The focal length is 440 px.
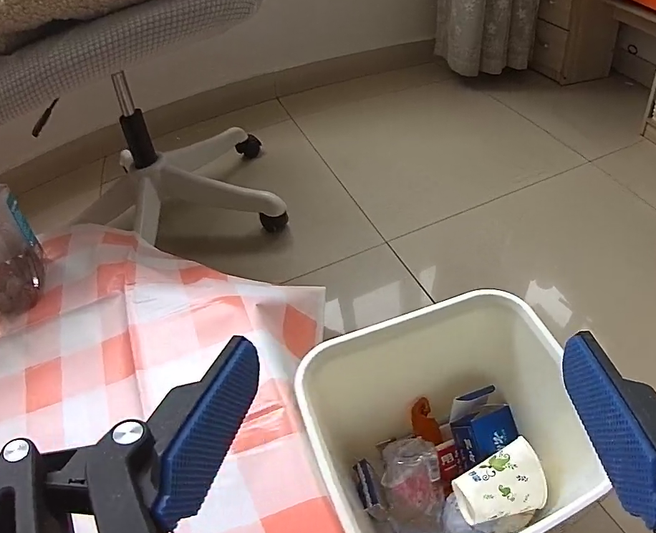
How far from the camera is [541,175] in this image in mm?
935

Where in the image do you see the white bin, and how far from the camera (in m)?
[414,318], 0.394 m

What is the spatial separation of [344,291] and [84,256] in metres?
0.44

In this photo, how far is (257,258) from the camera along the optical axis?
2.808 ft

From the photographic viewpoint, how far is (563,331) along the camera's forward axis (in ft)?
2.14

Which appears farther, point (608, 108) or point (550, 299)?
point (608, 108)

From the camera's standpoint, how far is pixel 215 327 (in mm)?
419

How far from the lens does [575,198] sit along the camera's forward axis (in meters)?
0.87

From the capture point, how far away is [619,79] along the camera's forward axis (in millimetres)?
1294

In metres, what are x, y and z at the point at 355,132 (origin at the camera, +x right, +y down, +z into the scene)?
(0.068, -0.355, 1.143)

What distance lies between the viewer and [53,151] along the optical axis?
3.827 feet

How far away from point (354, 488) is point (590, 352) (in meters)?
0.41

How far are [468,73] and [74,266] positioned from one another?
1222 millimetres

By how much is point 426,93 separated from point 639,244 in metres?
0.80

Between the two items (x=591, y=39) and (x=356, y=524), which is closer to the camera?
(x=356, y=524)

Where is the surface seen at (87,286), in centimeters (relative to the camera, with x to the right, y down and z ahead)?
(-29.1, 2.9, 47.5)

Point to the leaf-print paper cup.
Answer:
(501, 483)

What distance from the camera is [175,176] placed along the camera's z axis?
83.9cm

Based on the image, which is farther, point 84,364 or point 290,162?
point 290,162
